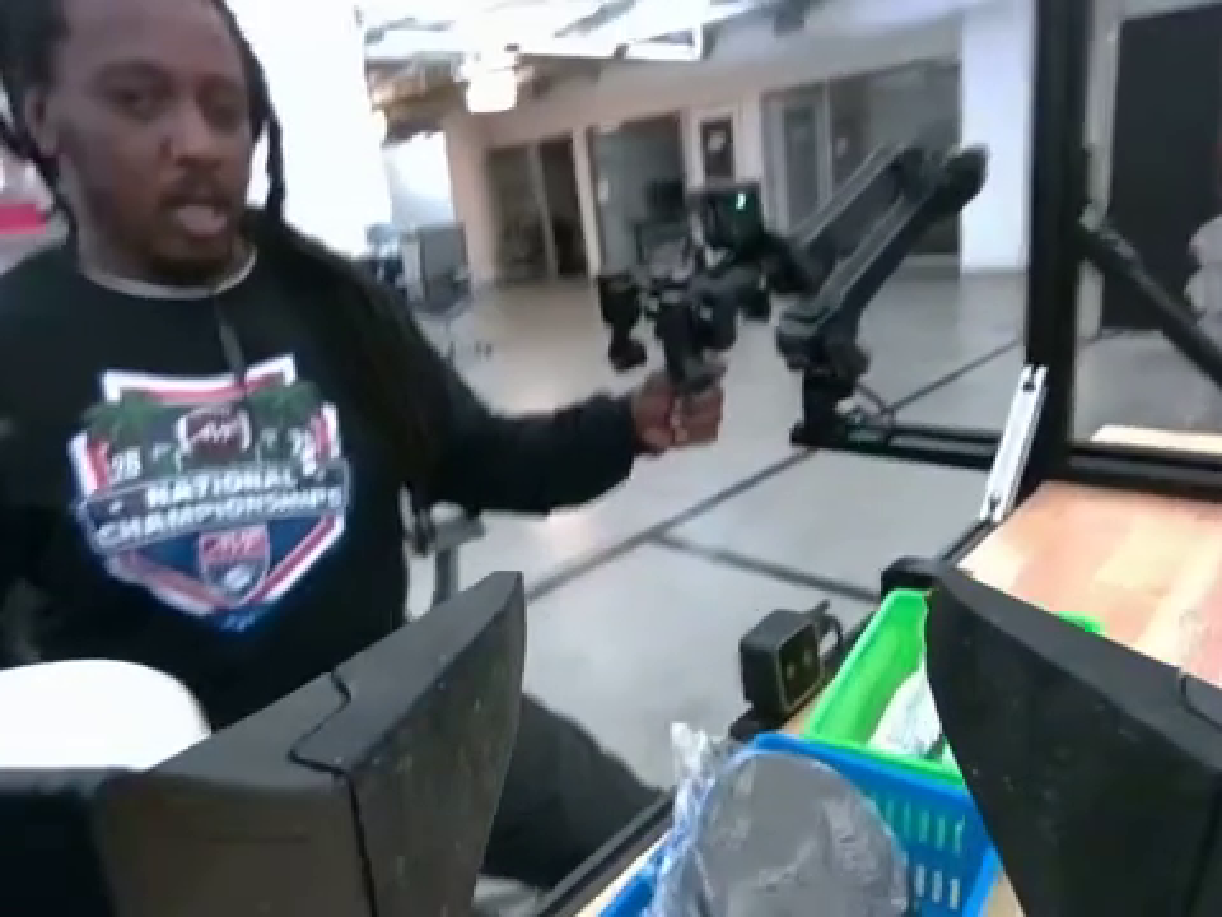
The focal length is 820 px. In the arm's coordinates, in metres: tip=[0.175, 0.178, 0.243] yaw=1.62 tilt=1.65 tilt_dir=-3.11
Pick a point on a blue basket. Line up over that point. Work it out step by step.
Blue basket: at (927, 811)
Going straight down, the gripper lands: below the image
Offset right in the image ≈ 0.082 m
Offset up in the image ≈ 0.179 m
Image right, in the arm's axes = (cos(yaw), sin(yaw)) = (cos(1.62), sin(1.62)) = (-0.049, 0.999)
Image up, in the arm's axes = (-sin(yaw), cos(yaw)) = (-0.999, -0.049)
Move = offset right × image right + offset up × image up = 0.082 × (-0.049, 0.999) + 0.179 × (-0.999, -0.049) = (-0.183, 0.073) m
Target = tip + move = (0.175, 0.178) + (-0.183, 0.073) = (-0.008, 0.251) m
Length of the move = √((-0.183)² + 0.073²) = 0.197 m
Lined up before the move (within 0.02 m)? 0.197 ≥ 0.02, so no
